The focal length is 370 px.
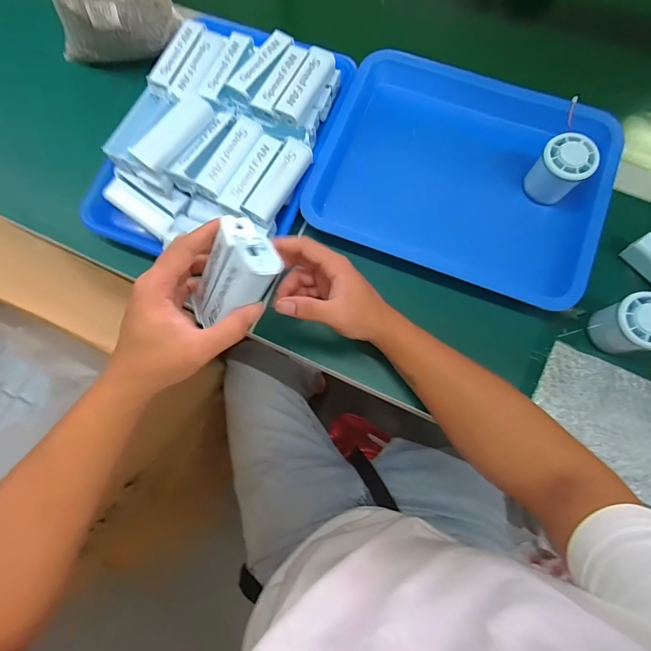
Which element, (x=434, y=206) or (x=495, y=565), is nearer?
(x=495, y=565)

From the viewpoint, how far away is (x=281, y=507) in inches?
20.69

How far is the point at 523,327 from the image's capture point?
1.350ft

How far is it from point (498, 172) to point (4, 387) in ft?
2.800

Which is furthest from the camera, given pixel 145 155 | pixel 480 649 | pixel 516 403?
pixel 145 155

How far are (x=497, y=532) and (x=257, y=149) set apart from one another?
0.577 metres

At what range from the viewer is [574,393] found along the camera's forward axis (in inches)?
15.85

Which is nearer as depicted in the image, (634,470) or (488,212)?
(634,470)

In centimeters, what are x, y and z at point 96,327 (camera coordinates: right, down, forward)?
(-21.6, 0.2, 35.2)

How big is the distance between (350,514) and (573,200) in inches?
18.58

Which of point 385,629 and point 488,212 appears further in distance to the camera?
point 488,212

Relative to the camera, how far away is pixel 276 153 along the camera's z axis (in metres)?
0.427

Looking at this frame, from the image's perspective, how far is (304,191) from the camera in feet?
1.451

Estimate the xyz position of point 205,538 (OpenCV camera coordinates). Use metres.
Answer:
(-0.240, 0.424, 0.743)

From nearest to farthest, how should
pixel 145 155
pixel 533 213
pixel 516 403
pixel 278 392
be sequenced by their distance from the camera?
pixel 516 403, pixel 145 155, pixel 533 213, pixel 278 392

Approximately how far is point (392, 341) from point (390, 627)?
225mm

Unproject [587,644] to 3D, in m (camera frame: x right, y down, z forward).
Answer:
(0.151, 0.184, 0.215)

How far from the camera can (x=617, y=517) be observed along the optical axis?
0.273 meters

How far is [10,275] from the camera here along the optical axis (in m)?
0.369

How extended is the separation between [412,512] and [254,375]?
1.031 feet

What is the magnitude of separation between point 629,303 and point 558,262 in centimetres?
9.3

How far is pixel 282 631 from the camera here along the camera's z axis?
0.887ft

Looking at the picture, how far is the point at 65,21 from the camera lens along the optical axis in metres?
0.472
